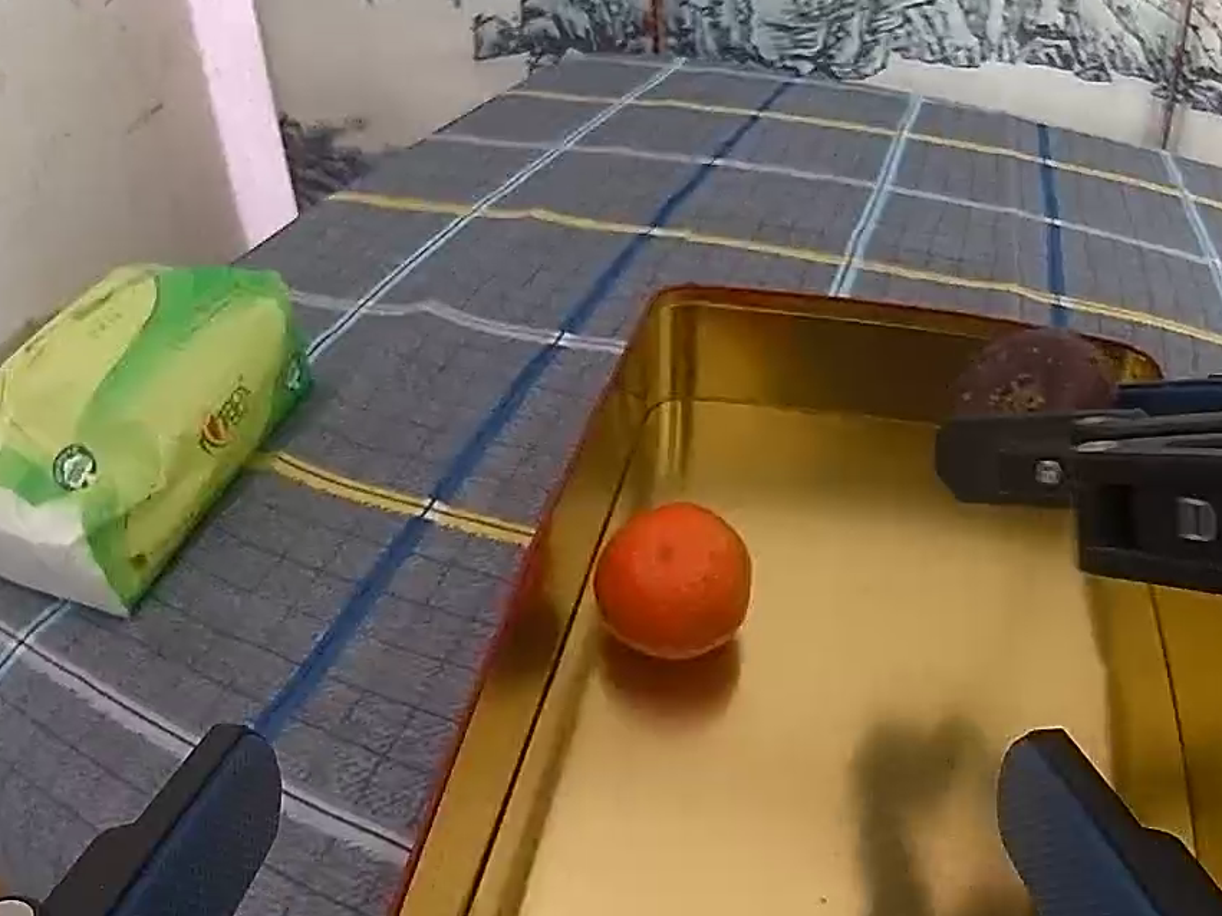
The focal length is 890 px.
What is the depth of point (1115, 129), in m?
0.687
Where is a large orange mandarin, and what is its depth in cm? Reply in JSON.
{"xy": [677, 572], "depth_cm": 21.8}
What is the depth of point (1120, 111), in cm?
67.4
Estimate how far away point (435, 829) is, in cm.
15.1
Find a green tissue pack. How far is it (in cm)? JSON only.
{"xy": [95, 448], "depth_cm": 24.3}
